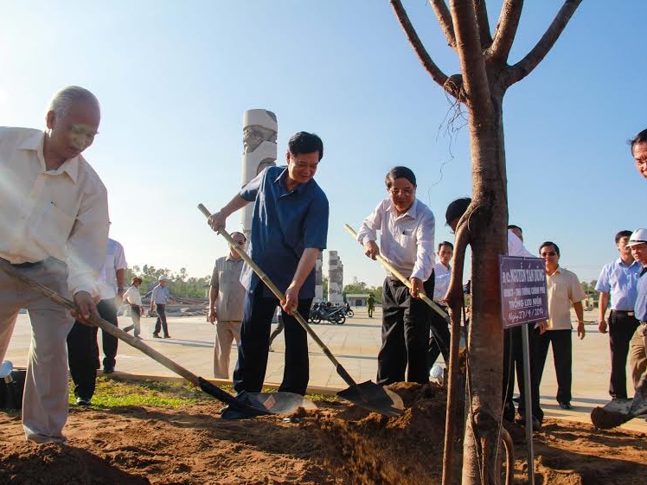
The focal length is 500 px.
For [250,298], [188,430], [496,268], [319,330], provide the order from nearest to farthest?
[496,268], [188,430], [250,298], [319,330]

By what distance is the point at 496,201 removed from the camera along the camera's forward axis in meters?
1.83

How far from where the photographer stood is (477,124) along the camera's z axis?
1862mm

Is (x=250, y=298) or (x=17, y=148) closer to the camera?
(x=17, y=148)

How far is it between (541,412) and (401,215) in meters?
1.80

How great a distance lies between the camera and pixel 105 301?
5.13m

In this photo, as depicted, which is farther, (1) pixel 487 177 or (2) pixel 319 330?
(2) pixel 319 330

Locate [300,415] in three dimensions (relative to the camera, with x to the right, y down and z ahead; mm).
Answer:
(-154, 1164, 3395)

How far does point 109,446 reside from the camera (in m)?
2.49

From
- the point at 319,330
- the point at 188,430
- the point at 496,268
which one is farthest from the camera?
the point at 319,330

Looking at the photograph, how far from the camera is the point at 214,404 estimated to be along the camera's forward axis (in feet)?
13.4

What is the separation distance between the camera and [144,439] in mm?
2669

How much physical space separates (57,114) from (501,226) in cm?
208

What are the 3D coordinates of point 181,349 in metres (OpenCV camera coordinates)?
(-2.57, 1.94, 9.13)

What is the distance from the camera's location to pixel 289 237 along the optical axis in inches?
139

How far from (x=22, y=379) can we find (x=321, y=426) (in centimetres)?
235

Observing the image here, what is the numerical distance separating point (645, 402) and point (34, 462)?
3324 mm

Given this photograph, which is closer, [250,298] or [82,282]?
[82,282]

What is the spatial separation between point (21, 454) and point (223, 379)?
10.2 ft

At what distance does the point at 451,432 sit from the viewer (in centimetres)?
173

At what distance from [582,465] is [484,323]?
1.29 m

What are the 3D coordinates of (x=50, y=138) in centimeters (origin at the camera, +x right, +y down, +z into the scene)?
(-133, -51, 247)

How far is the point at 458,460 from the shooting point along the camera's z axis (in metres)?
2.67
